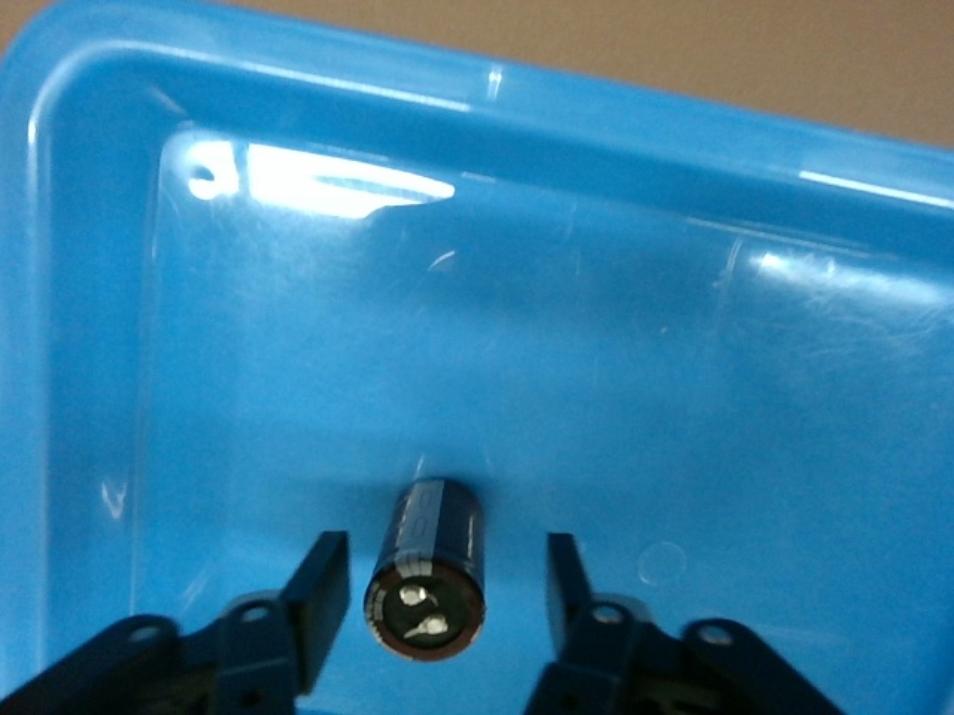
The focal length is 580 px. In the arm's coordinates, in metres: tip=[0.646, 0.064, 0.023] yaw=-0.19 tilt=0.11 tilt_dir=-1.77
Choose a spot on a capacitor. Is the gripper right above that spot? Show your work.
Capacitor: at (428, 557)
Where the gripper would land: (445, 582)
Error right in the image ≈ -0.003 m
Error up in the image ≈ 0.021 m
Image right, in the arm's axes = (cos(yaw), sin(yaw)) = (cos(-0.19), sin(-0.19)) = (0.982, -0.189)
Image up, in the arm's axes = (-sin(yaw), cos(yaw)) = (0.189, 0.982)
Move = error right × image right + error up × image up = -0.003 × (0.982, -0.189) + 0.021 × (0.189, 0.982) = (0.001, 0.021) m
New position = tip + move = (0.646, 0.064) + (0.001, 0.021) = (0.647, 0.085) m
Distance to move = √(0.001² + 0.021²) = 0.021 m
Lined up (within 0.02 m)? 0.021 ≥ 0.02, so no
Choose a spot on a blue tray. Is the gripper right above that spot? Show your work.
Blue tray: at (90, 298)
Where the gripper would land: (445, 582)
Error right in the image ≈ -0.092 m
Error up in the image ≈ 0.082 m
Image right, in the arm's axes = (cos(yaw), sin(yaw)) = (cos(-0.19), sin(-0.19)) = (0.982, -0.189)
Image up, in the arm's axes = (-sin(yaw), cos(yaw)) = (0.189, 0.982)
Move = error right × image right + error up × image up = -0.092 × (0.982, -0.189) + 0.082 × (0.189, 0.982) = (-0.075, 0.098) m
New position = tip + move = (0.646, 0.064) + (-0.075, 0.098) = (0.571, 0.162) m
Distance to move = √((-0.075)² + 0.098²) = 0.123 m
Lined up (within 0.02 m)? 0.123 ≥ 0.02, so no
